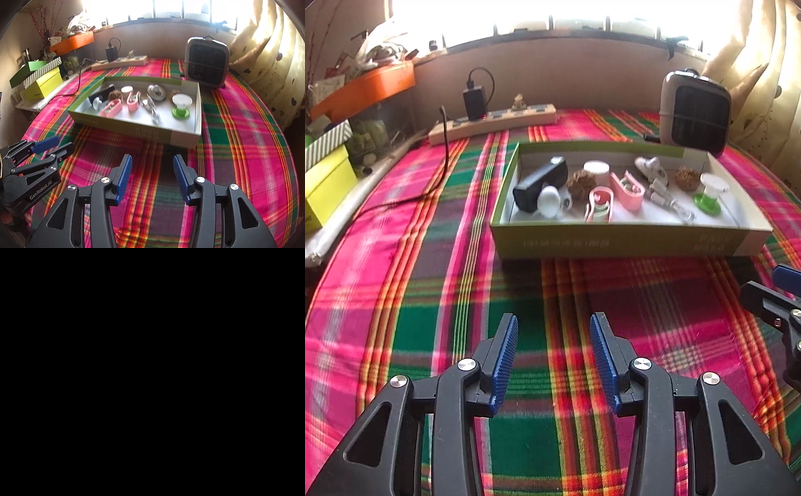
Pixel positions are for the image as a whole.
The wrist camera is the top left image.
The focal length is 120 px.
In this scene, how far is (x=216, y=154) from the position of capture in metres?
0.15

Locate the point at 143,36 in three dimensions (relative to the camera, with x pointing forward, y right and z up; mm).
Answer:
(464, -43, 468)

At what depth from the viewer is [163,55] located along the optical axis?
1.709 ft

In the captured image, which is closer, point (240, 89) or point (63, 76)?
point (240, 89)

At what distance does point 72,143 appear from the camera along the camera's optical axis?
145 mm

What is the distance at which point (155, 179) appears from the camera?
0.14 meters

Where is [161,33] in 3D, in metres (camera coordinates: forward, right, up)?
(0.439, 0.051, 0.461)

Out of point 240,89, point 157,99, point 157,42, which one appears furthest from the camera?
point 157,42

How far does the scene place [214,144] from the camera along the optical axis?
166 mm

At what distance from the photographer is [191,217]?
10.0cm

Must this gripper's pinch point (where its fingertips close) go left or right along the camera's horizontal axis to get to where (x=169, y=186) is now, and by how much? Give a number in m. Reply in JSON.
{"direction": "right", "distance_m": 0.022}

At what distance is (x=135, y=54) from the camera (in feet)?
1.51

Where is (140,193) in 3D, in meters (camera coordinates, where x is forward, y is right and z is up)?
(0.126, -0.013, -0.079)

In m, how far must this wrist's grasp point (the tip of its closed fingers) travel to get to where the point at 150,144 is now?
0.04

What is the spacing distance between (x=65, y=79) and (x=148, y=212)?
66.0 centimetres

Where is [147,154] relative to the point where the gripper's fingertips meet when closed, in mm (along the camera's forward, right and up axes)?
(33, -7, -1)

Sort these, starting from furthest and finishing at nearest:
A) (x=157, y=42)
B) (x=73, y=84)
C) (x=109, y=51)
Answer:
1. (x=157, y=42)
2. (x=109, y=51)
3. (x=73, y=84)

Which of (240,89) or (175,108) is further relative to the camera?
(240,89)

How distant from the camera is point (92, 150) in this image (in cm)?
16.9

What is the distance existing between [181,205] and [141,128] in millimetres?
111

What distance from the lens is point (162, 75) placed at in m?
0.34

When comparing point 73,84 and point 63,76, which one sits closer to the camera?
point 73,84

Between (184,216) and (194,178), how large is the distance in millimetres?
68

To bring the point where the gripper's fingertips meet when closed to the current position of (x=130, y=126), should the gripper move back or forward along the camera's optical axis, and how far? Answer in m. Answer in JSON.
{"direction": "forward", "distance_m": 0.032}

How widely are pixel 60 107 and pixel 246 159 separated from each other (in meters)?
0.46

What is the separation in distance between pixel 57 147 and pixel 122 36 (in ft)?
2.01

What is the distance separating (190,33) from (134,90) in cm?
43.9
